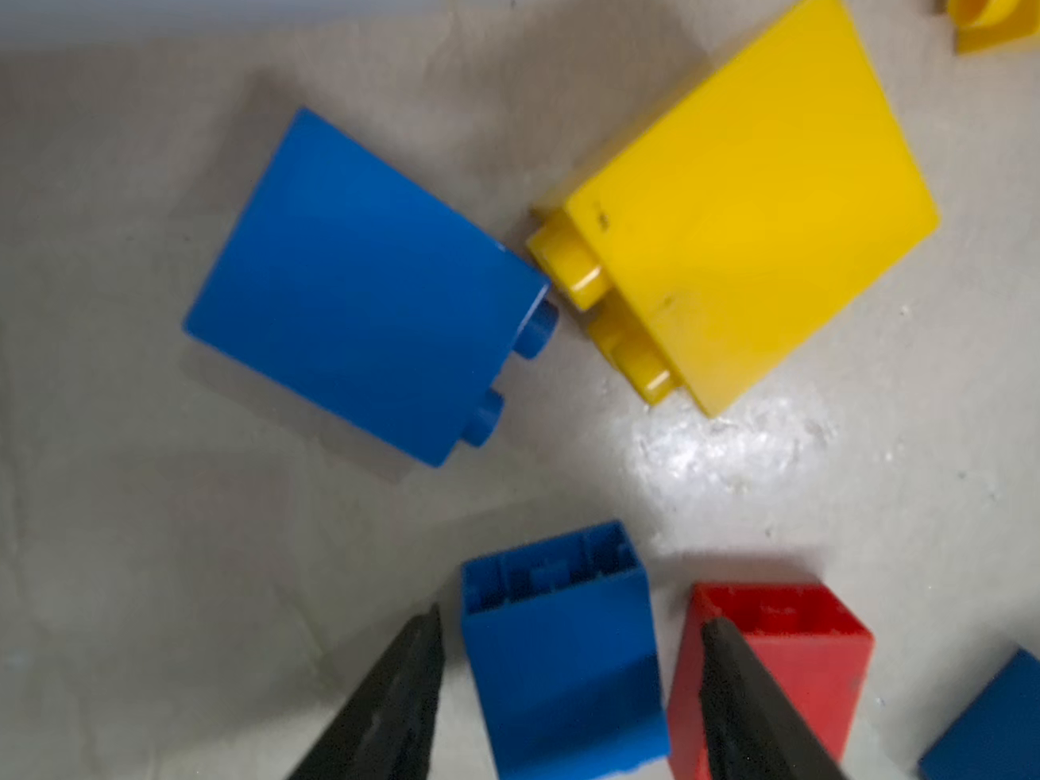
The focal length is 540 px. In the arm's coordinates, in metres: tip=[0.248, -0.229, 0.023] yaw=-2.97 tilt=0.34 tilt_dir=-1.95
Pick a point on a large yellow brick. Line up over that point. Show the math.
Large yellow brick: at (737, 199)
Where the gripper would land: (570, 655)
Error right in the picture ~ 0.016 m
Error up in the picture ~ 0.072 m
Picture right, in the arm's axes = (cos(yaw), sin(yaw)) = (cos(-2.97), sin(-2.97)) = (-0.985, -0.171)
Picture up, in the arm's axes = (-sin(yaw), cos(yaw)) = (0.171, -0.985)
Move = error right * picture right + error up * picture up = 0.016 * (-0.985, -0.171) + 0.072 * (0.171, -0.985) = (-0.003, -0.074) m
New position = tip + move = (0.248, -0.229) + (-0.003, -0.074) = (0.245, -0.303) m
Length of the move = sqrt((-0.003)**2 + (-0.074)**2) = 0.074 m
Lined up already (within 0.02 m)? 0.074 >= 0.02, so no
